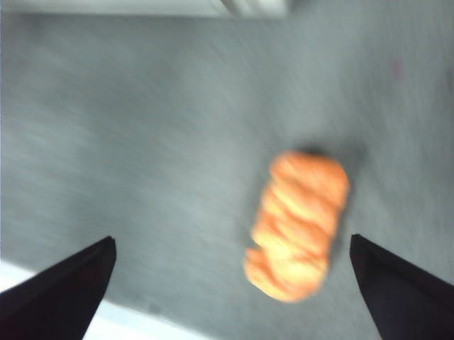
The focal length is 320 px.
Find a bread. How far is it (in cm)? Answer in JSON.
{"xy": [298, 225], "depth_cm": 22.9}
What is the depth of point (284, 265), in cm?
23.6
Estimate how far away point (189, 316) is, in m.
0.286
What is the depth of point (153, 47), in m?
0.333
